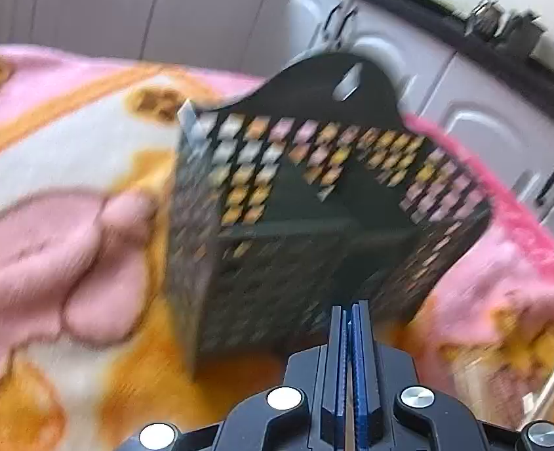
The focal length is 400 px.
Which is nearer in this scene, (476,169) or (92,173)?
(92,173)

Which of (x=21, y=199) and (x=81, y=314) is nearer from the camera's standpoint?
(x=81, y=314)

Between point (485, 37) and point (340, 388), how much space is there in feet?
4.406

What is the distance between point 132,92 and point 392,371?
432mm

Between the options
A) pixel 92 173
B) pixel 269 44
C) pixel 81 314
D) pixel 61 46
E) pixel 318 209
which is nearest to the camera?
pixel 318 209

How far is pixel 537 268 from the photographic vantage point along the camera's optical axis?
1.356ft

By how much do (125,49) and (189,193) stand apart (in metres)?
1.298

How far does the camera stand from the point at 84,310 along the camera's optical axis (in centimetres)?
21.5

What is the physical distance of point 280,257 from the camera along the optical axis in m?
0.168

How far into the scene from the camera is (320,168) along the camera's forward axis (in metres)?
0.242

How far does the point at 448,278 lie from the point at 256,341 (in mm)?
207

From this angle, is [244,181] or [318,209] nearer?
[318,209]

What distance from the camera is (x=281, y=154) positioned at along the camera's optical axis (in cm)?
21.9

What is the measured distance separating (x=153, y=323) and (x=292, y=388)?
0.168 m

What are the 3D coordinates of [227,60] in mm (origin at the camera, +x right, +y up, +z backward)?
(-208, 631, -1472)

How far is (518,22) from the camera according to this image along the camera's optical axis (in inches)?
38.33

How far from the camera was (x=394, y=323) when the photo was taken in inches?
11.07

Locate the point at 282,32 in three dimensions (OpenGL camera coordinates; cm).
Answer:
(0.2, 66.5, -129.1)

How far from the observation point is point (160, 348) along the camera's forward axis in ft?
0.711

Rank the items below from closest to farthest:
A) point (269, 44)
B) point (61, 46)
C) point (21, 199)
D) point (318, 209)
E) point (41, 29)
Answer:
point (318, 209) < point (21, 199) < point (41, 29) < point (61, 46) < point (269, 44)

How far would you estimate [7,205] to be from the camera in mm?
250

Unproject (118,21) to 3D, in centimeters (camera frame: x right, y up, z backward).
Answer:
(-54.3, 65.3, -113.8)

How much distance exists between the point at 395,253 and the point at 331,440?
14.7cm
